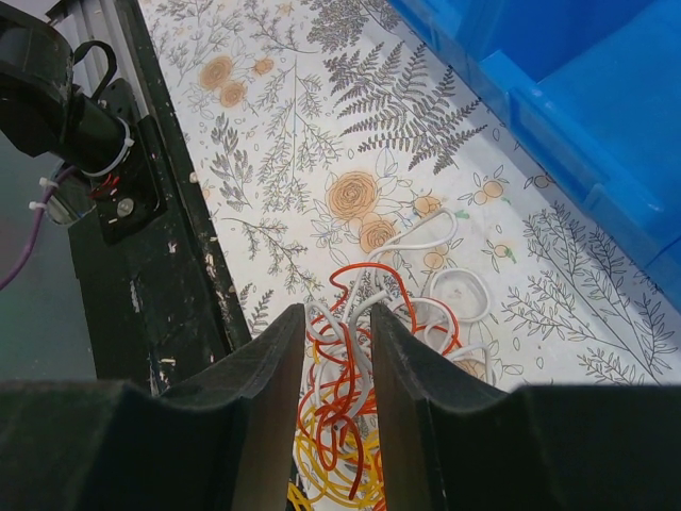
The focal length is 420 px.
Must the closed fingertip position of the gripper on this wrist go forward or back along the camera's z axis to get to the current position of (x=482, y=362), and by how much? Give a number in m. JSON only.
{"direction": "forward", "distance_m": 0.094}

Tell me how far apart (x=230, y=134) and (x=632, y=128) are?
30.6cm

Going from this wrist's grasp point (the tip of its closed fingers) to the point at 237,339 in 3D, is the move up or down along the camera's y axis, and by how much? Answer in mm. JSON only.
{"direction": "down", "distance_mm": 40}

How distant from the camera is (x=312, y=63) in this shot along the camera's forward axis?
0.367 metres

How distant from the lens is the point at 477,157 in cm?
28.4

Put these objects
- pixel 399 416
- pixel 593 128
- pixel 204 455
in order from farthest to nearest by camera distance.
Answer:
pixel 593 128 > pixel 399 416 > pixel 204 455

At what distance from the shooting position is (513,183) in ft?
0.884

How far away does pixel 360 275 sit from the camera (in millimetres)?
287

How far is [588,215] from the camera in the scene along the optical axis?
0.247m

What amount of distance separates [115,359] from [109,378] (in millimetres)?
16

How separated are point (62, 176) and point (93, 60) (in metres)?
0.162

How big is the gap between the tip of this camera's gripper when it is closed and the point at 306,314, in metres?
0.147

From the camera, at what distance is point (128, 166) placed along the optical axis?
405 mm

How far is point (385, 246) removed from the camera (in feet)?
0.941

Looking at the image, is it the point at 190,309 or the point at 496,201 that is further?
the point at 190,309

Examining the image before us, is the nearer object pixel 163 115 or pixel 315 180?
pixel 315 180

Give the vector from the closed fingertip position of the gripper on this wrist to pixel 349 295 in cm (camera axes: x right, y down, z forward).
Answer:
(0.7, 0.5, 13.7)

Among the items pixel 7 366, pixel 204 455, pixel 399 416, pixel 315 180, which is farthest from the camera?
pixel 7 366

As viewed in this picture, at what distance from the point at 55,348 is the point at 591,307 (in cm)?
42.5

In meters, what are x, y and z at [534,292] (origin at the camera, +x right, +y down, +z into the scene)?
(0.114, 0.019, 0.245)

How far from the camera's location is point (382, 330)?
0.114 meters

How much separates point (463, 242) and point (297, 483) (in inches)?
7.31

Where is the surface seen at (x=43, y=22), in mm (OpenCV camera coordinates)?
(-233, -186, 324)

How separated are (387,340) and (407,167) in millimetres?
216

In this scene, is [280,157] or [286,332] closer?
[286,332]

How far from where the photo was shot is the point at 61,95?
32.4 centimetres

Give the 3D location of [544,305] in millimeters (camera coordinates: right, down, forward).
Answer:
(118, 26, 241)
